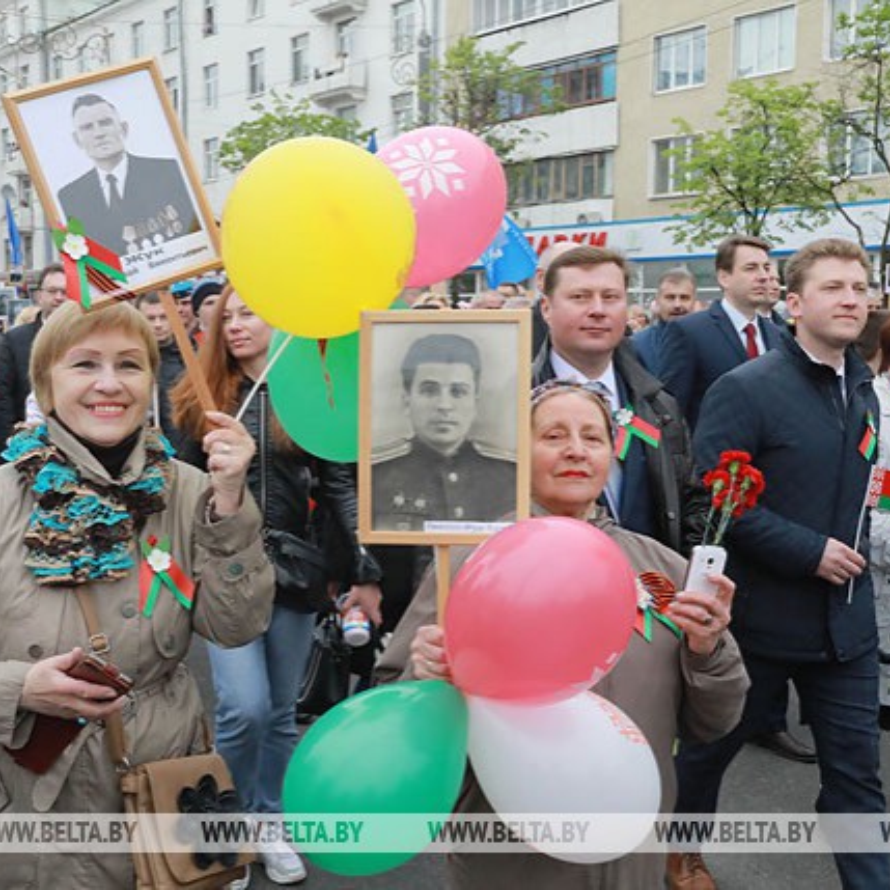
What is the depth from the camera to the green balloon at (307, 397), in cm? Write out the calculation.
Edges: (339, 337), (339, 463)
Real size parallel to the image plane ≈ 31.7 cm
Size in the image = 463 − 337 = 126 px
Focal length ≈ 1060 px
Distance from the camera = focal length × real size / size in the image = 1060 × 31.7 / 126 = 266.7 cm
